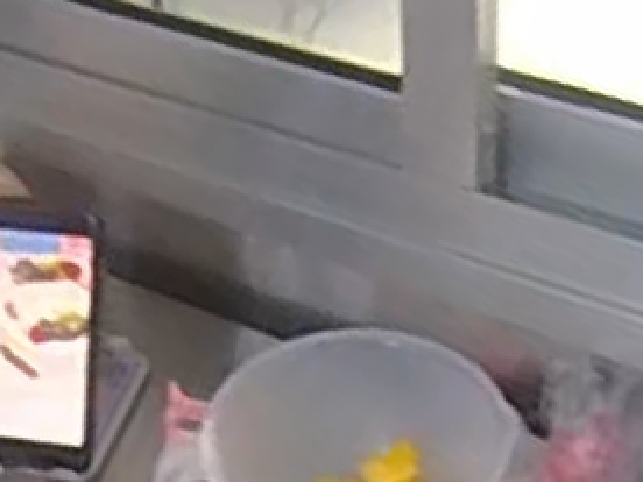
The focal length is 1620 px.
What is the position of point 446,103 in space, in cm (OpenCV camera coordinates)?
(6.6, -7.3, 86.9)

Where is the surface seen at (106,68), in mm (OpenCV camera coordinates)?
(-146, -117, 1103)

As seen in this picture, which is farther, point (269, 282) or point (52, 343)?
point (269, 282)

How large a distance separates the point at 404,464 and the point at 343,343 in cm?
8.9

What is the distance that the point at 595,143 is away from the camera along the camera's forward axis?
0.914 m

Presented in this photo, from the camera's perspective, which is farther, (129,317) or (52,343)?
(129,317)

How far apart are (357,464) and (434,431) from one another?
54mm

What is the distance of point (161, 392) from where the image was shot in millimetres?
1000

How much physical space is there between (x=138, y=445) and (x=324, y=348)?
0.179 metres

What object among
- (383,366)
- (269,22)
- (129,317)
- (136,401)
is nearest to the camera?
(383,366)

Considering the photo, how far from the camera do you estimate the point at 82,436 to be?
36.44 inches

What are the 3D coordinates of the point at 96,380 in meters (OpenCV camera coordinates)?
(-0.133, 0.082, 0.950)

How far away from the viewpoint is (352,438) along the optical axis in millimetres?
882

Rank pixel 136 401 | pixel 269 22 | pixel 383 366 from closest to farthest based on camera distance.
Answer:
pixel 383 366 → pixel 136 401 → pixel 269 22

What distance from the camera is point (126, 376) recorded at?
0.983m

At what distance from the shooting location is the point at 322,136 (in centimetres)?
100.5

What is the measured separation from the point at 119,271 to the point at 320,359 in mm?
280

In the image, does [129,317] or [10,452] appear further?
[129,317]

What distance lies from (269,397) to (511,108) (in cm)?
20.6

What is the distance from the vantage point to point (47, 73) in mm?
1144

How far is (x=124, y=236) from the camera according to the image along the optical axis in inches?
43.36

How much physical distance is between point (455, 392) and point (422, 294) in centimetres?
13.6

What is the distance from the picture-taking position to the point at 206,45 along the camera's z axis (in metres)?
1.054
